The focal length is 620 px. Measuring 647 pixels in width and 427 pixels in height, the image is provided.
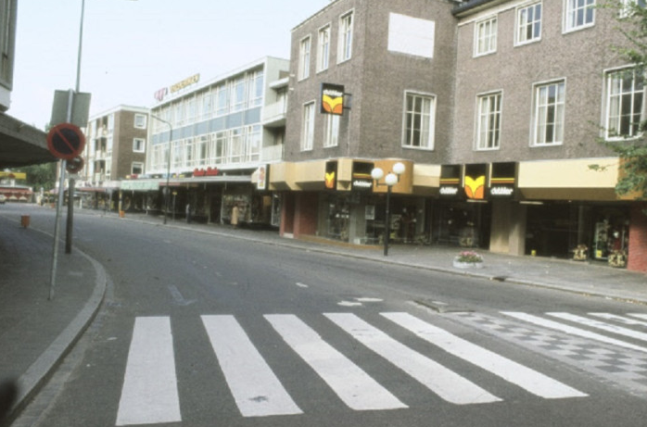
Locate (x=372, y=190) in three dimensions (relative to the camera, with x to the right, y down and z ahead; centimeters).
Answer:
(210, -100, 2665)

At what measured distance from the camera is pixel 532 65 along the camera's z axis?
2374 cm

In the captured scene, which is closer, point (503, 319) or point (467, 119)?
point (503, 319)

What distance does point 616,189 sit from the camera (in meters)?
15.3

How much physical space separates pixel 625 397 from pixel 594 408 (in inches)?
23.9

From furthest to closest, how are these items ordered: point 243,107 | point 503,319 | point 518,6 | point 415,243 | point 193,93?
point 193,93, point 243,107, point 415,243, point 518,6, point 503,319

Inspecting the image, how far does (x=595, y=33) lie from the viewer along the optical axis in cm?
2118

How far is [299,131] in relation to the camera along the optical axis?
108 ft

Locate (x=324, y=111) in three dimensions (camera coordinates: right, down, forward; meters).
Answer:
(0.06, -4.50, 27.34)

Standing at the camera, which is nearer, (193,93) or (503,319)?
(503,319)

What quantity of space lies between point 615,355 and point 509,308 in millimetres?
3676

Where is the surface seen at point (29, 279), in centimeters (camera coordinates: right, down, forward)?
(-579, 129, 1220)

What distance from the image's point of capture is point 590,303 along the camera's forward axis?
42.3 ft

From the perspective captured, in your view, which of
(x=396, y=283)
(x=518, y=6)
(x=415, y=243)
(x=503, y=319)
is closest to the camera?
(x=503, y=319)

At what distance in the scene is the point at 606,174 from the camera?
19.5m

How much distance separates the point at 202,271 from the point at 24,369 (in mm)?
9739

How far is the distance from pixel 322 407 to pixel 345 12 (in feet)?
86.2

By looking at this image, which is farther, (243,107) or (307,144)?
(243,107)

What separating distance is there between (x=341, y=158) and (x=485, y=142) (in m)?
6.18

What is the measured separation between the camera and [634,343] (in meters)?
8.55

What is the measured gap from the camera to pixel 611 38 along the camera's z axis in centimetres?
2065

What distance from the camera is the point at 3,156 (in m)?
20.3

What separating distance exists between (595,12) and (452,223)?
1161cm
